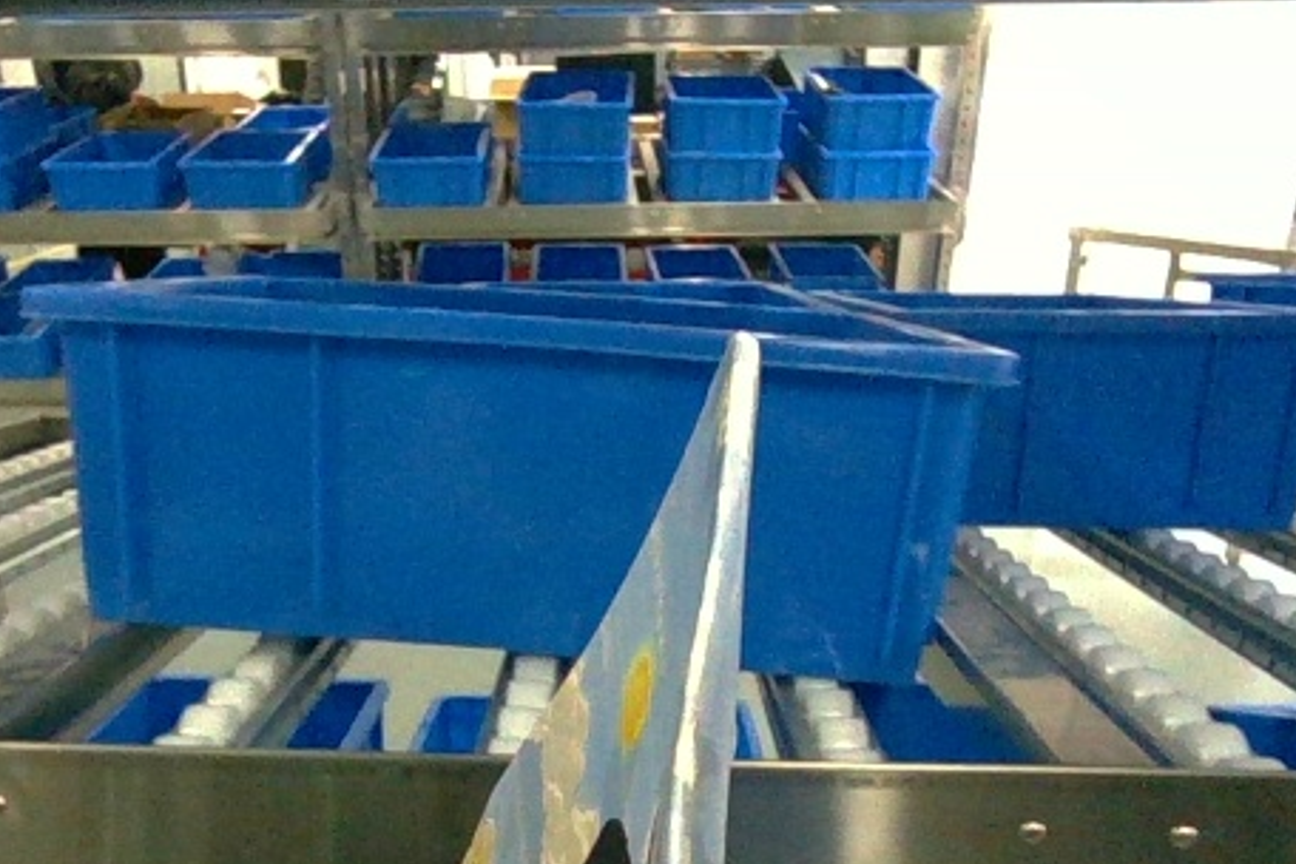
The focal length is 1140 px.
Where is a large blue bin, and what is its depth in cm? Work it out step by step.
Pixel: (322, 439)
Opposite edges: (76, 429), (960, 501)
Apparent span = sqrt((960 - 76)**2 + (501 - 429)**2) = 887 px
Actual span ~ 43.6 cm
Depth = focal length * actual span / apparent span = 1140 * 43.6 / 887 = 56.0 cm
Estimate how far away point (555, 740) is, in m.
0.14
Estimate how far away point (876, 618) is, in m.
0.57
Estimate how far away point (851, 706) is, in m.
0.56
